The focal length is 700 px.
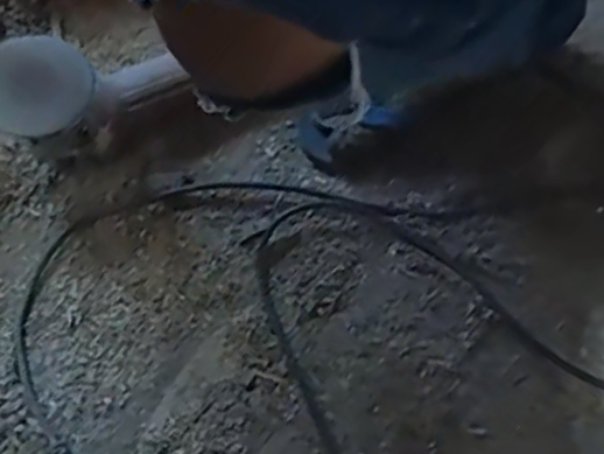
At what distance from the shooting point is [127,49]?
693 mm

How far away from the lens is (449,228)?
2.012 feet

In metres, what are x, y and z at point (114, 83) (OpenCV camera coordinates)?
(-0.164, -0.125, 0.605)

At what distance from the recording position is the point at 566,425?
0.550 metres

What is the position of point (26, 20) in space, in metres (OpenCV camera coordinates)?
(-0.277, -0.207, 0.689)

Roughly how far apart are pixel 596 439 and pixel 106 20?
1.947ft

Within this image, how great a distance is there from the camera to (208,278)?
59.9cm

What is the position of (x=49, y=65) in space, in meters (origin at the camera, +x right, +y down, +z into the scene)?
(-0.206, -0.131, 0.560)

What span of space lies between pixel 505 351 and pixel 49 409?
369 millimetres

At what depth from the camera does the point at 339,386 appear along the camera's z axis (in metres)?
0.560

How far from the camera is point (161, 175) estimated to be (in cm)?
62.8

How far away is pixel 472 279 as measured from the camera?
0.593 m

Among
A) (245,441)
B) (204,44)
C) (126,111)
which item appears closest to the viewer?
(204,44)

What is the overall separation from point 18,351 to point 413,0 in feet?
1.453

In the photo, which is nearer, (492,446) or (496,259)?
(492,446)

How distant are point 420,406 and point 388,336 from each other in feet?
0.201

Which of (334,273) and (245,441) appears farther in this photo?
(334,273)

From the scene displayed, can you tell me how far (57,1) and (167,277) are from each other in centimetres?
32.2

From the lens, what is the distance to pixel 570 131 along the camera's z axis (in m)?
0.648

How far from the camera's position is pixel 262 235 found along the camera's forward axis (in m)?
0.613

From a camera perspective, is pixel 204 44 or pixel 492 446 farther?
pixel 492 446

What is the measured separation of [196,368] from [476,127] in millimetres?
335

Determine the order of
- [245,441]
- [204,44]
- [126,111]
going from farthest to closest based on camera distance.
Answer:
[126,111]
[245,441]
[204,44]
